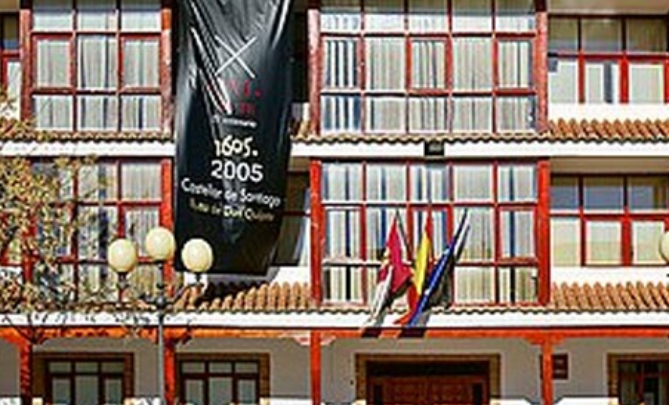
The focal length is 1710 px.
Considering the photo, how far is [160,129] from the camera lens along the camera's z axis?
29.6m

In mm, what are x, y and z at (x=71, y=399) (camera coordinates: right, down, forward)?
(-4733, 3560, 31375)

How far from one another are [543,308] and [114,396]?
8084 millimetres

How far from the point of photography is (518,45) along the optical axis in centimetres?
2951

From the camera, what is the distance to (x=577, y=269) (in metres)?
30.7

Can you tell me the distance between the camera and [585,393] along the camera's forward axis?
101 ft

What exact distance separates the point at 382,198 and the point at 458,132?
1.73m

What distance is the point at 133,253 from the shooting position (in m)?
23.3

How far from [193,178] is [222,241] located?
1.19 m

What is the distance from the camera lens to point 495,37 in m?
29.5

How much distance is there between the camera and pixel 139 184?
1168 inches

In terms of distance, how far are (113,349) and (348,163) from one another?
5.62 metres

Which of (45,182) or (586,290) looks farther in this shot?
(586,290)

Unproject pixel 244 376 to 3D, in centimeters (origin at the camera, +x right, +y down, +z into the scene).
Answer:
(-161, 314, 3119)

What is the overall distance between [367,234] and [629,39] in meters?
6.30

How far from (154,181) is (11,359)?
4.49m

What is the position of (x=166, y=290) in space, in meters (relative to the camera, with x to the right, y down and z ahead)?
(-2.23, 1.17, 23.01)

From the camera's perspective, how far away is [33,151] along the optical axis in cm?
2939

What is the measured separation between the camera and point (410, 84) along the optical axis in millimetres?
29442
